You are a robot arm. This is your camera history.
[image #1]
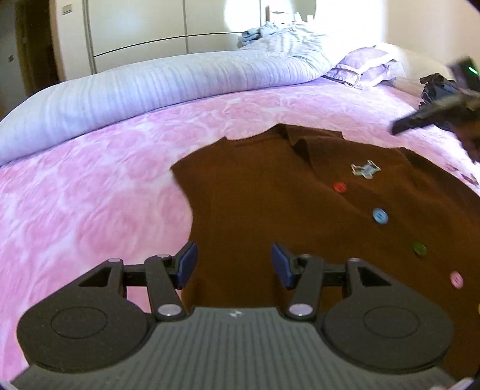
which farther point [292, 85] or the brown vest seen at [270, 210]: point [292, 85]
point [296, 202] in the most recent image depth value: 25 centimeters
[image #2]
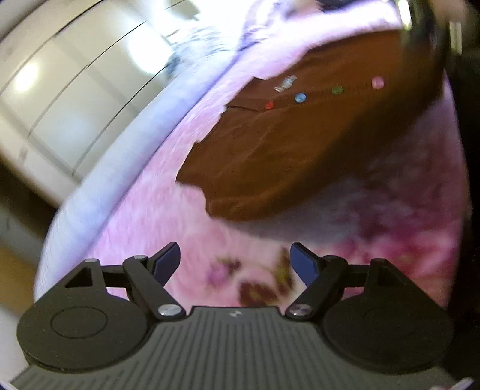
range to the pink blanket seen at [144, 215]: 48 centimeters
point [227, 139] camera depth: 42 centimeters
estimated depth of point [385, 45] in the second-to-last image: 93 centimeters
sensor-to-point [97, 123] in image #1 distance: 51 centimeters
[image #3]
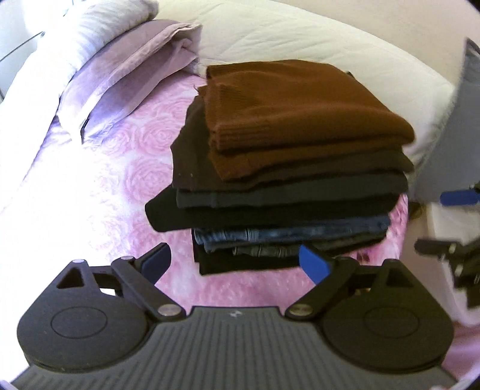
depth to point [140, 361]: 4 centimeters
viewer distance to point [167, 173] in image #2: 54 centimeters
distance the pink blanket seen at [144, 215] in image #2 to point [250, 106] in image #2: 34 centimeters
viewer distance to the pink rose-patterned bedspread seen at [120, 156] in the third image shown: 49 centimeters
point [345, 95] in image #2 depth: 25 centimeters
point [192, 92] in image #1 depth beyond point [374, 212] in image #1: 39 centimeters
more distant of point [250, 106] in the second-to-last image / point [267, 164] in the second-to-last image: point [250, 106] in the second-to-last image
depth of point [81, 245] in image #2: 63 centimeters
